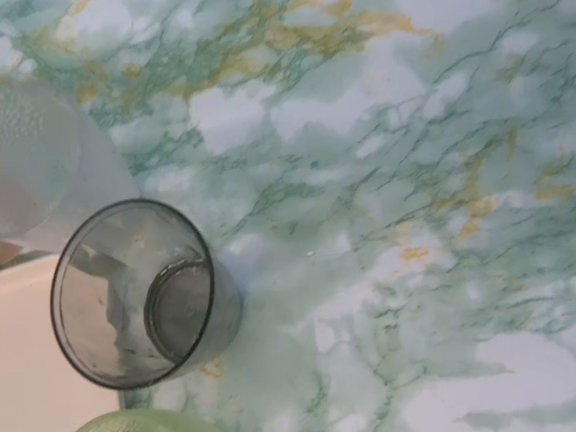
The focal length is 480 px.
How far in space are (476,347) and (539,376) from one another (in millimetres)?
28

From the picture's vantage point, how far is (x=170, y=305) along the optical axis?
261 millimetres

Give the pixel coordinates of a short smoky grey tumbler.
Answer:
(129,294)

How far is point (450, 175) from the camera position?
25.7cm

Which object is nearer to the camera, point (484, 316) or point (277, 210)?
point (484, 316)

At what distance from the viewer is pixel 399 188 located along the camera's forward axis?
26.0cm

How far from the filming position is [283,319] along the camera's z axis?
251mm

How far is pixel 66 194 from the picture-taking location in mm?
210

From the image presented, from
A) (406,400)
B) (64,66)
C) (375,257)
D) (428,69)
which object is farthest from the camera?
(64,66)

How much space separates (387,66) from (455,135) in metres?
0.053

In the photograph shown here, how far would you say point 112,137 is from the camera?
300 millimetres

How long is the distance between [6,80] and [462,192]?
30.9cm

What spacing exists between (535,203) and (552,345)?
0.064 m

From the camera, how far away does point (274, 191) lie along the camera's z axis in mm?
271

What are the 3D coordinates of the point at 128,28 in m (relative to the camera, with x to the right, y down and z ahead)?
(-0.108, -0.117, 0.320)

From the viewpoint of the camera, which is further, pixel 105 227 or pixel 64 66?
pixel 64 66

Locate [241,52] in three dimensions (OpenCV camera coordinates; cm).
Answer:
(-2.9, -9.4, 29.9)

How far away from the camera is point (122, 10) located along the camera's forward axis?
1.065 feet
